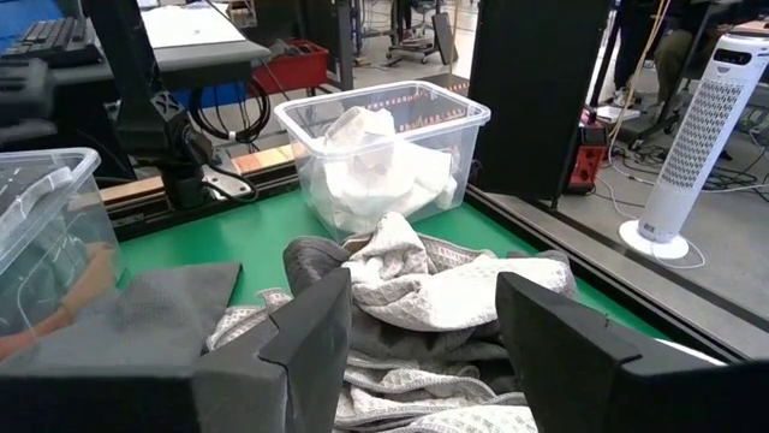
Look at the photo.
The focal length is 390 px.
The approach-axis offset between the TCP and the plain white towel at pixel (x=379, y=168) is 38 centimeters.
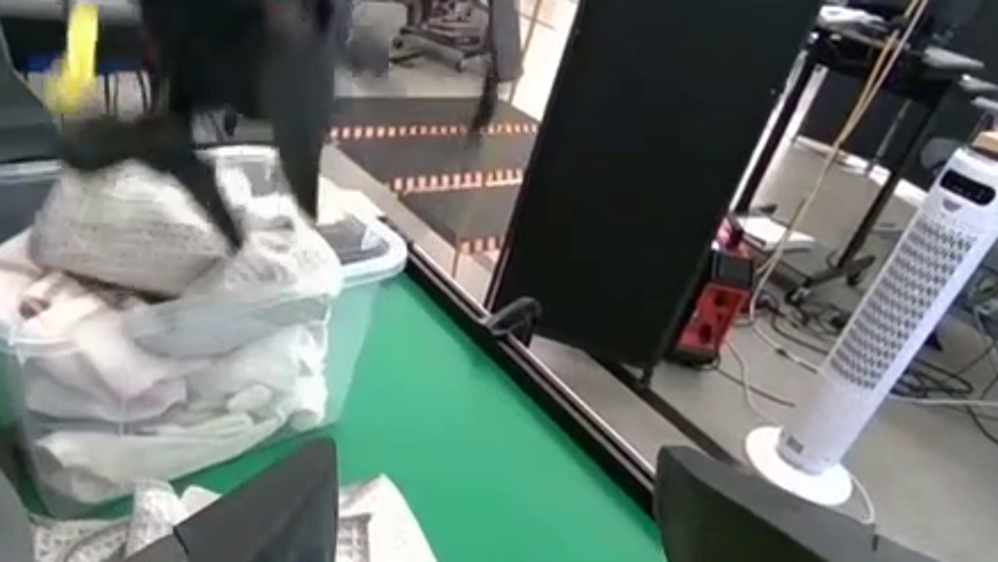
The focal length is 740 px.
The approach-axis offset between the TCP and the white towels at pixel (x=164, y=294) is 32 centimeters.
